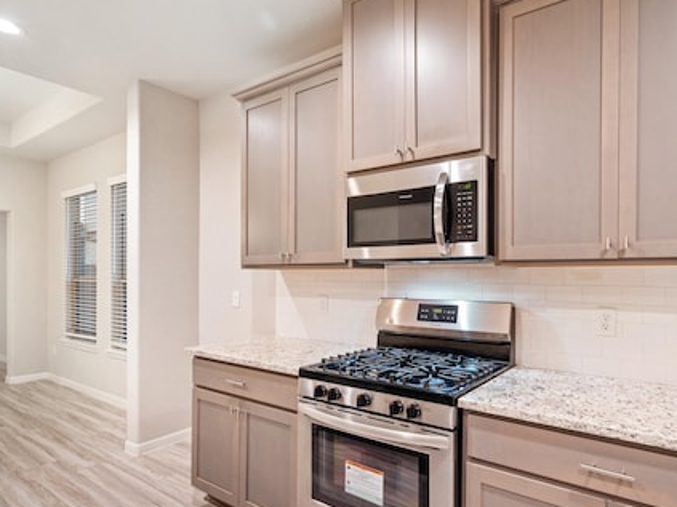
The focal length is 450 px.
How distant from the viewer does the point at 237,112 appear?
3.68 meters

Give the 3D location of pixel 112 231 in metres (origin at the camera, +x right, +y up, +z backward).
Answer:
(-2.31, 0.22, -5.11)

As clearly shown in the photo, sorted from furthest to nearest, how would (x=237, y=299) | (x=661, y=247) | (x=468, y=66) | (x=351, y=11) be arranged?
(x=237, y=299) > (x=351, y=11) > (x=468, y=66) > (x=661, y=247)

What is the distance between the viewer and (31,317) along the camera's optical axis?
6.30 metres

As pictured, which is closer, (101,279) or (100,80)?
(100,80)

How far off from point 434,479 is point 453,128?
139 cm

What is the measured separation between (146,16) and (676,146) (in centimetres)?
279

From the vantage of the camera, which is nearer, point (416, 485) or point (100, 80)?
point (416, 485)

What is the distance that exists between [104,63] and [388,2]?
2.25 m

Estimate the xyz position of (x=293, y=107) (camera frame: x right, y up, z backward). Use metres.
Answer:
(-0.23, 0.82, -2.64)

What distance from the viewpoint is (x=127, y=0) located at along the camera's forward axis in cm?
264

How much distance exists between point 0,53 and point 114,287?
7.73 ft

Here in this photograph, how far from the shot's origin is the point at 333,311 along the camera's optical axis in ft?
9.45

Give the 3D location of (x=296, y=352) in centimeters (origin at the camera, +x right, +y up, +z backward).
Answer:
(-22, -56, -256)

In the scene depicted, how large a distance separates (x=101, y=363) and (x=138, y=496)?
2668 mm

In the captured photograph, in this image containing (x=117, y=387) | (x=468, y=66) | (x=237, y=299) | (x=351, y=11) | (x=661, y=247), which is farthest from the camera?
(x=117, y=387)

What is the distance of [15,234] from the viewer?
20.3ft

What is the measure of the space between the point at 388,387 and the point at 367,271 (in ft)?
3.46

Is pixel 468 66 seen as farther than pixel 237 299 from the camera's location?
No

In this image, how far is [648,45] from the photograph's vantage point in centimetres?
144

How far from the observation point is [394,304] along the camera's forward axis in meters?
2.46

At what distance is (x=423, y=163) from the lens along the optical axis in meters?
1.97

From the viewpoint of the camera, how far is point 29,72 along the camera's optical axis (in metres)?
3.67
